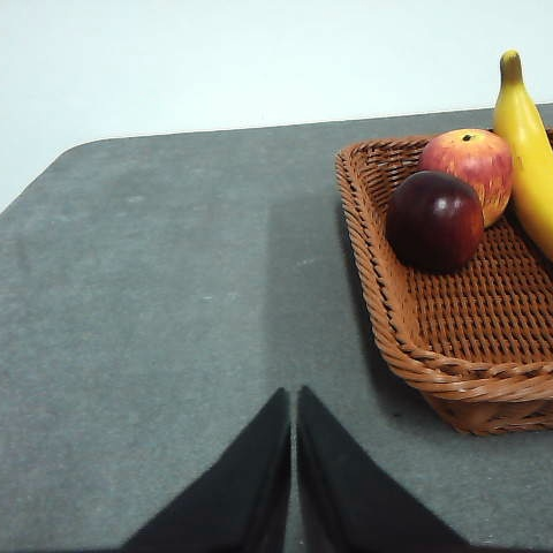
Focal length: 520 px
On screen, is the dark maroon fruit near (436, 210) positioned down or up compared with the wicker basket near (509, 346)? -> up
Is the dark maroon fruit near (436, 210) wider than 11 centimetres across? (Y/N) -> N
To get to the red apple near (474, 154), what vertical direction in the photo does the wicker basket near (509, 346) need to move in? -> up
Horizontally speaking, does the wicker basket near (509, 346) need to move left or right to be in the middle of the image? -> left
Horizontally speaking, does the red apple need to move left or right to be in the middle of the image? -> left
